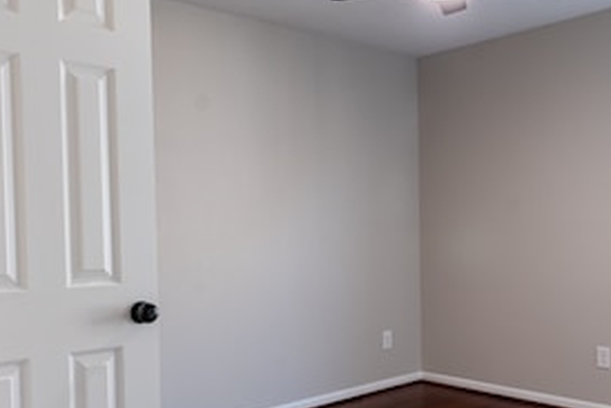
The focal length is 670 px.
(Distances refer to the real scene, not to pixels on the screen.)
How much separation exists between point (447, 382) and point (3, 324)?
146 inches

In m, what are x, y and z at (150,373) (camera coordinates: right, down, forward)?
(-0.46, 0.52, 2.06)

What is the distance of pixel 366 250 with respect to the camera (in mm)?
4779

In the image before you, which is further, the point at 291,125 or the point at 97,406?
the point at 291,125

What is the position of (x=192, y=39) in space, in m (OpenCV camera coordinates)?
(-0.62, -0.93, 4.00)

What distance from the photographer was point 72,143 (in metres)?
1.95

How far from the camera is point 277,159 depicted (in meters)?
4.33

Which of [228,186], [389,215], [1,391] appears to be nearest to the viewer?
[1,391]

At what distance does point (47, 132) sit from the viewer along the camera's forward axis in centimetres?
190

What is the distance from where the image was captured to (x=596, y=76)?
3981mm

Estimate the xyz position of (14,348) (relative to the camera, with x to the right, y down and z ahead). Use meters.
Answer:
(-0.74, 0.38, 1.80)

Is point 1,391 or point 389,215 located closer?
point 1,391

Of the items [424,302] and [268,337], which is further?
[424,302]

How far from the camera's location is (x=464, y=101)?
15.7 ft

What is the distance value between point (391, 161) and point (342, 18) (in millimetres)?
1182

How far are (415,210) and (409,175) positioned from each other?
0.28 meters

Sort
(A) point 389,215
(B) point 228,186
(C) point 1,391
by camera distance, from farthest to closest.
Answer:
(A) point 389,215 → (B) point 228,186 → (C) point 1,391

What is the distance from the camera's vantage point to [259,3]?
397 centimetres

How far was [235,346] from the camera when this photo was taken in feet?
13.4

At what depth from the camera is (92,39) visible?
1990 millimetres

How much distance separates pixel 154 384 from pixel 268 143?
2.43 meters

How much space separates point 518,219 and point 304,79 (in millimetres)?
1700

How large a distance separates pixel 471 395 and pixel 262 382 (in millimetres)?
1500
